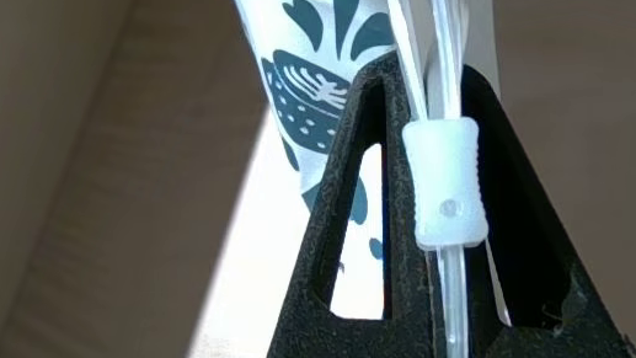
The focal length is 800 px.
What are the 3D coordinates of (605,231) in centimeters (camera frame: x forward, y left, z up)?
(22.8, -8.2, -1.5)

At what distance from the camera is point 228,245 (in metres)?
0.33

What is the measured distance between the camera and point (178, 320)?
329mm

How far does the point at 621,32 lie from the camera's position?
248 mm

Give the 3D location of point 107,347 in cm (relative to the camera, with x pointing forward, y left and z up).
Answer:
(35.8, 9.1, -7.2)

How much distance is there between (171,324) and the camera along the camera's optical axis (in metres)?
0.33

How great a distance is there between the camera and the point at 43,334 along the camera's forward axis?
40.0cm

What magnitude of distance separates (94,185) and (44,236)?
4.8 cm

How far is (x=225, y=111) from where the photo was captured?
0.36m

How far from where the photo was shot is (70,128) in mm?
451

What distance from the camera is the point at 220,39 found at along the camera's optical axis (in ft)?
1.27

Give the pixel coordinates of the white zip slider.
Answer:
(449, 185)
